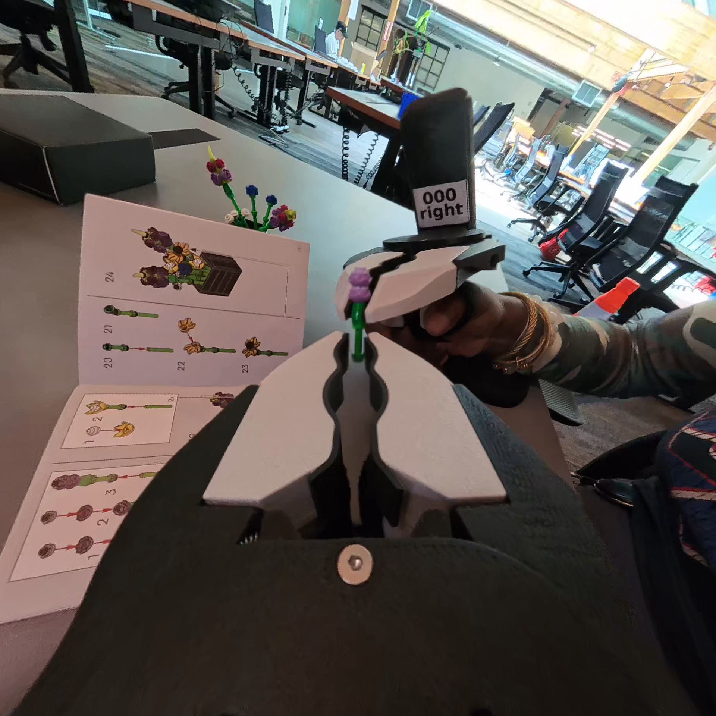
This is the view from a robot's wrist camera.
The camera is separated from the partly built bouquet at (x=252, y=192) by 27.8 cm.
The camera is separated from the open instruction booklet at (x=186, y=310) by 17.7 cm.
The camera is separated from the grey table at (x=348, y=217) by 48.8 cm.
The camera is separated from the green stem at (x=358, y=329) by 13.2 cm.
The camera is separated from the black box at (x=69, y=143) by 25.2 cm.
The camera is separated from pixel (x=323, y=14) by 489.7 cm.
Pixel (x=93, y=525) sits 12.6 cm from the camera.
